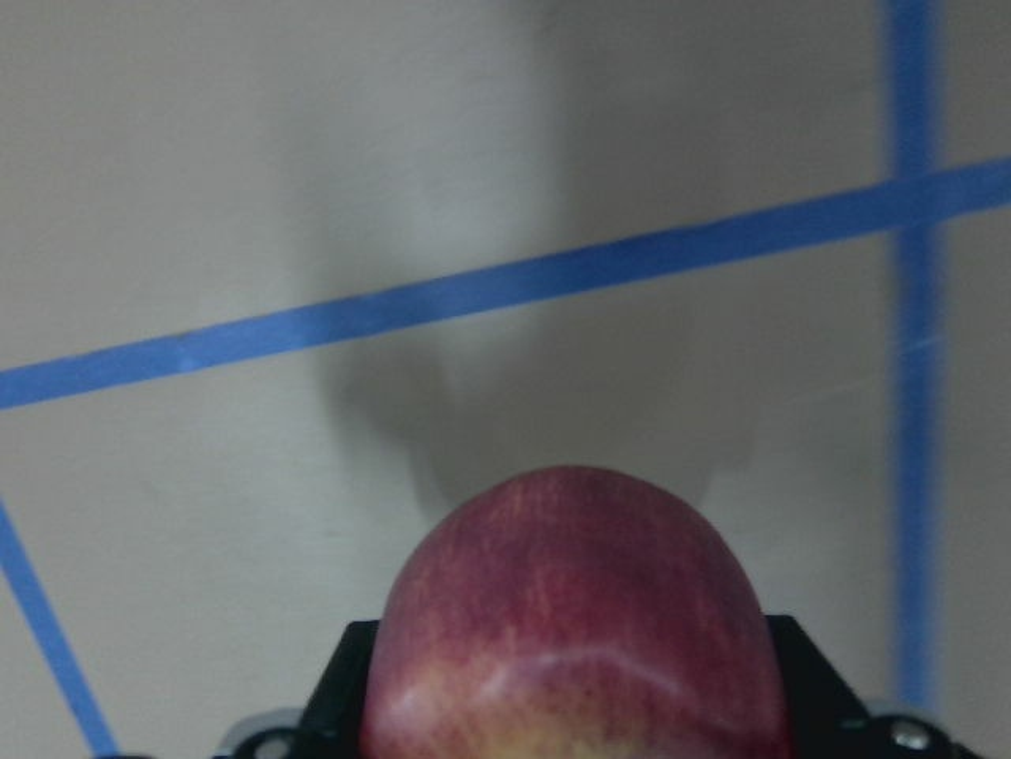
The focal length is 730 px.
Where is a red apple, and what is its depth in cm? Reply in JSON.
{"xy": [577, 617], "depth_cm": 11.5}
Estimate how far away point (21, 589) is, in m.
0.200
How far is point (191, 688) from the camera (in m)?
0.208
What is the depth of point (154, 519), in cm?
19.2
